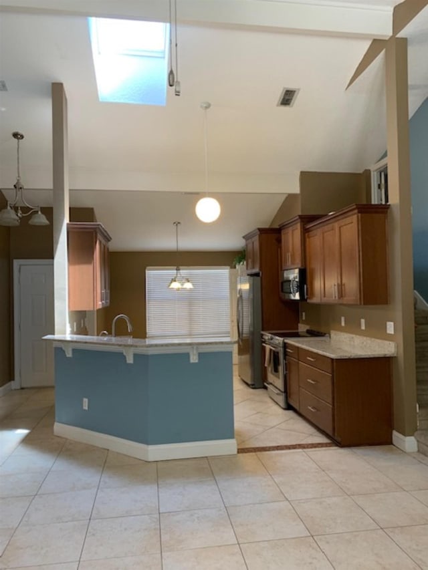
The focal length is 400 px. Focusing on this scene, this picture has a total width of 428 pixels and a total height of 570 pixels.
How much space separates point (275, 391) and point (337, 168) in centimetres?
319

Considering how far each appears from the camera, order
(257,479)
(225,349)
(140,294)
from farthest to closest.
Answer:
(140,294)
(225,349)
(257,479)

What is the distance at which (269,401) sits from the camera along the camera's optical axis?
531 centimetres

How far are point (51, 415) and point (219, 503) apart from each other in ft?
9.57

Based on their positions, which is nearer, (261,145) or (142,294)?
(261,145)

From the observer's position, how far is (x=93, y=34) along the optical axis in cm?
399

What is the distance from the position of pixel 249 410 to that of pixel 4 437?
2703 mm

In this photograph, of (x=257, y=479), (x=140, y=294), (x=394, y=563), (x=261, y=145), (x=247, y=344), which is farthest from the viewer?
(x=140, y=294)

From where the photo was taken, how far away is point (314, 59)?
13.4 feet

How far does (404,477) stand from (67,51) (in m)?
4.76

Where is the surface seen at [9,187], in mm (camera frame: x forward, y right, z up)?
(5312, -2711, 1295)

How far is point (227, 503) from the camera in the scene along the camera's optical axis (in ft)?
8.83

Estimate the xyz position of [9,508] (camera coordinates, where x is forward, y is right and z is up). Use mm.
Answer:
(2686, -1370, -1503)

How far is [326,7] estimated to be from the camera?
3.69 meters

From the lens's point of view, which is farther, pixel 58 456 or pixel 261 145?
pixel 261 145

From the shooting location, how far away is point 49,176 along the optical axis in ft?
17.6

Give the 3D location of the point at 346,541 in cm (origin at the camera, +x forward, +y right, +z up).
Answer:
(226, 75, -145)

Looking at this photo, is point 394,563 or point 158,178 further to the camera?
point 158,178

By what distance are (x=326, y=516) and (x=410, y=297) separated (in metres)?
2.02

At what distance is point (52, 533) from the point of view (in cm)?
239

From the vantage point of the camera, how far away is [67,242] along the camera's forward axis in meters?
4.55

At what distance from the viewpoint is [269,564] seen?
2.08 m

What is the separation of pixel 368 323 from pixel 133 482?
107 inches
